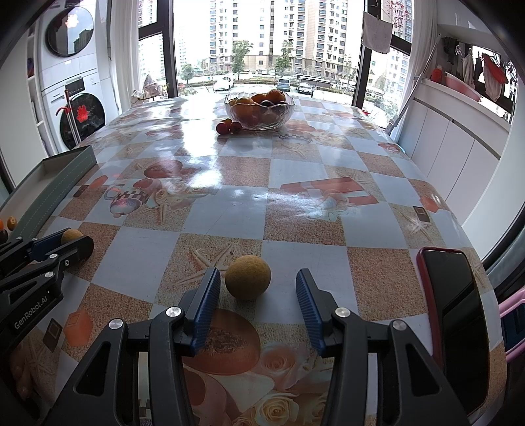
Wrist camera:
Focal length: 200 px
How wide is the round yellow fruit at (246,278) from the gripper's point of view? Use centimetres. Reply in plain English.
Roughly 2.6cm.

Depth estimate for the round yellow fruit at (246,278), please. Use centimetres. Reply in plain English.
Estimated at 10.6cm.

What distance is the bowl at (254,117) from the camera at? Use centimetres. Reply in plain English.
Maybe 28.8cm.

